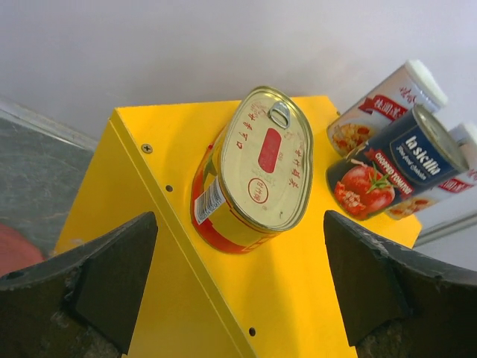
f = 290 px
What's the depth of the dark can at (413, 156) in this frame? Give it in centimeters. Maybe 24.9 cm.
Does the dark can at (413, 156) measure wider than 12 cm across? no
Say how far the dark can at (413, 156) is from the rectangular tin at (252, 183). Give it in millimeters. It comes to 159 mm.
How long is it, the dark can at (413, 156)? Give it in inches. Maybe 5.0 in.
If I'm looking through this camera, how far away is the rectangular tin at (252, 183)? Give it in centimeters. Roughly 18.0 cm from the viewpoint.
